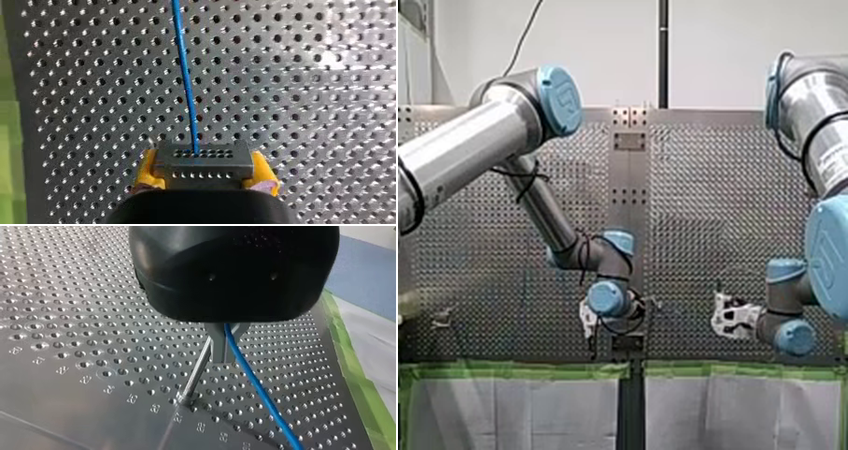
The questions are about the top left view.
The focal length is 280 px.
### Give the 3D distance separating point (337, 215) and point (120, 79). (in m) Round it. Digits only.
0.28

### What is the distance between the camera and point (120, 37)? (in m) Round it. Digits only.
0.28

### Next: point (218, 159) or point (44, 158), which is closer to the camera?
point (218, 159)

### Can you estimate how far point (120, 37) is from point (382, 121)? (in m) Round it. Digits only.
0.28

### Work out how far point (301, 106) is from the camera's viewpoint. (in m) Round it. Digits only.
0.29

